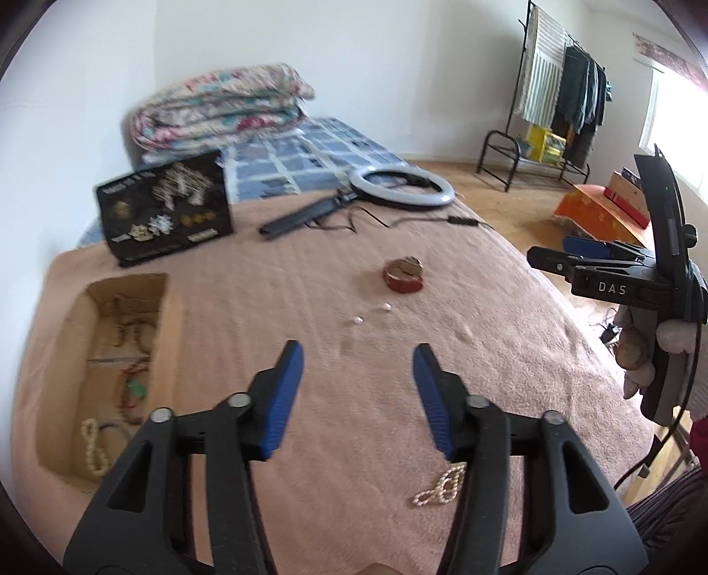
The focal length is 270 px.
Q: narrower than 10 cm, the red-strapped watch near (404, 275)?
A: Yes.
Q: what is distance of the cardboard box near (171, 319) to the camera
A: 24.7 cm.
